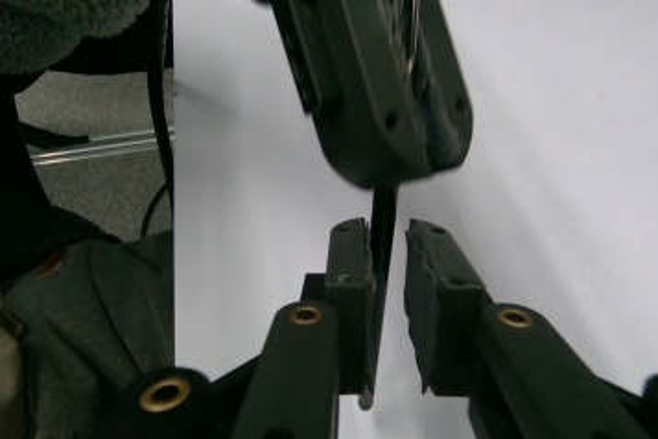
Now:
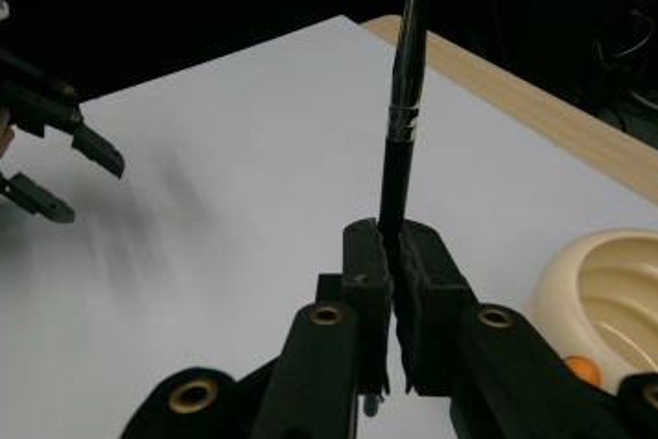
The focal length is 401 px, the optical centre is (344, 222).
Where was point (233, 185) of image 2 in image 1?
[500, 94]
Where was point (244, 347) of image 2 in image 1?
hidden
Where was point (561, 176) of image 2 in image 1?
out of view
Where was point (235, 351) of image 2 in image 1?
hidden
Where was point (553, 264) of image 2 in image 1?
out of view
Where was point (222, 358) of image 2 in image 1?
hidden
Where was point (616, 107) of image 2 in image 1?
out of view
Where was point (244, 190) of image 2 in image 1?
[518, 106]
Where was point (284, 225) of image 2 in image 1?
[591, 174]
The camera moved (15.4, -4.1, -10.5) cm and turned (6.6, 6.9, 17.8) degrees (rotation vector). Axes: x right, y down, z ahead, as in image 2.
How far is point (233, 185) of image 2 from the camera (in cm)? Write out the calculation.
Same point in image 1: (500, 94)
Lens distortion: small
With the camera's turn undone = (500, 94) rotated by (-6.6, -6.9, -17.8) degrees = (407, 115)
Disparity in x = 407 − 233 = 174 px
Pixels from centre = 407 − 344 = 63 px
Depth = (focal length × move right − pixels from centre × move ahead) ÷ disparity = (401 × 15.4 − 63 × (-10.5)) ÷ 174 = (6175.4 − (-661.5)) ÷ 174 = 6836.9 ÷ 174 = 39.3 cm
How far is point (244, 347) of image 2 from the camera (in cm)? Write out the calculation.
Same point in image 1: hidden, so can't triangulate
Depth by eye ≈ 28.0 cm
